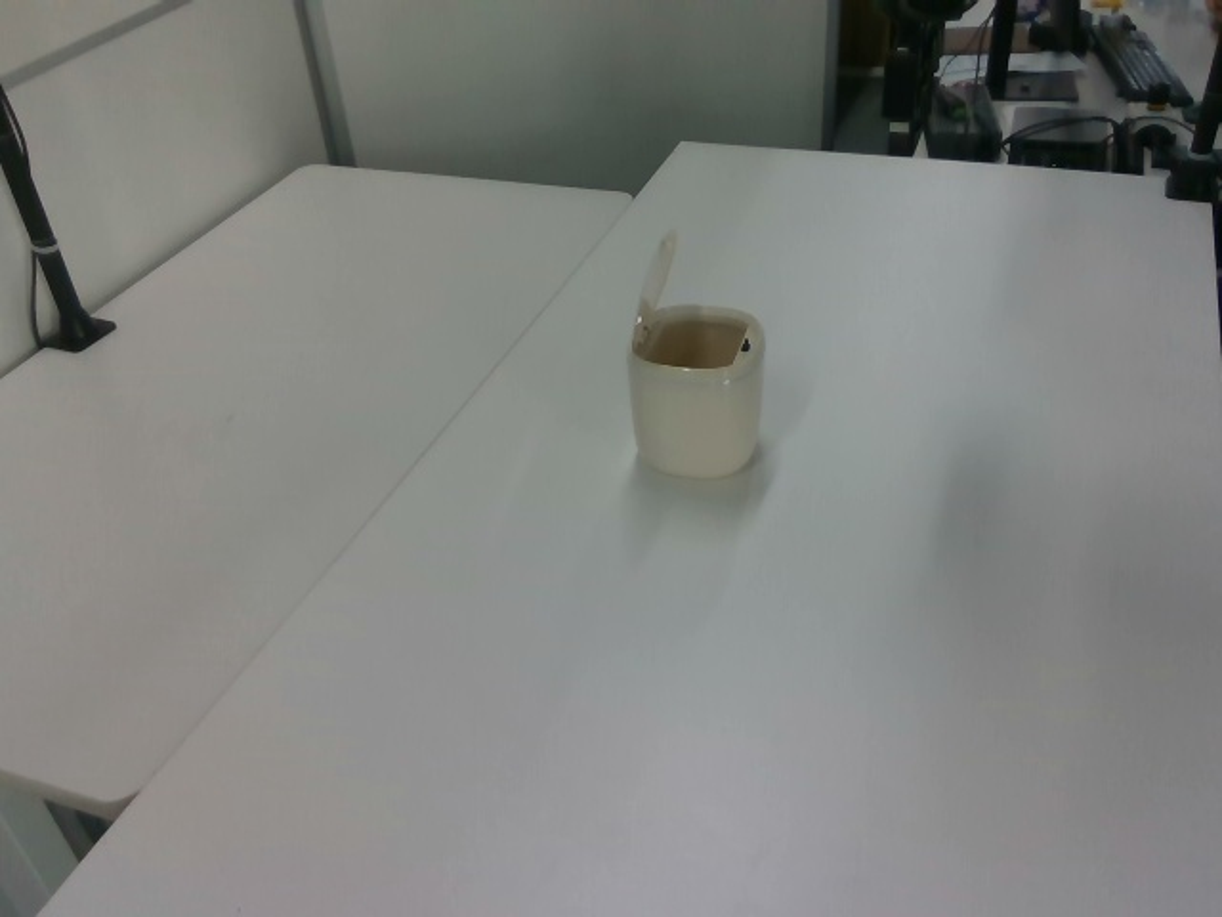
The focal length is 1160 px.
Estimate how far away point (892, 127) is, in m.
1.020
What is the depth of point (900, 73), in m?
0.972
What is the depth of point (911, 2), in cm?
96.2
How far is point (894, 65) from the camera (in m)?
0.971
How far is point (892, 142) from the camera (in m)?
1.029
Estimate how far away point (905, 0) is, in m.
0.964
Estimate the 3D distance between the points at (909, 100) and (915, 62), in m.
0.032
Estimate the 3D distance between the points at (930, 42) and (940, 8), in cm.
3.6
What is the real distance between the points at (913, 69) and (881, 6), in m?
0.067
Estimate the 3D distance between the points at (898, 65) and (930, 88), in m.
0.129
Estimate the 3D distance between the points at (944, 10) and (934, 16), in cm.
0.9
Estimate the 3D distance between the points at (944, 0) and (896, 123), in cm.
10.5
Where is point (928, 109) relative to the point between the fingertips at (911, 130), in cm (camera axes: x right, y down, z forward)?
2.2, -2.6, 2.3
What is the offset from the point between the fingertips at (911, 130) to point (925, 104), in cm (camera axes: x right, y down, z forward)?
1.8, -3.1, 2.1
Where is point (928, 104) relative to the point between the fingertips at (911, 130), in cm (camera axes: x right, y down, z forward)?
2.1, -3.1, 1.9
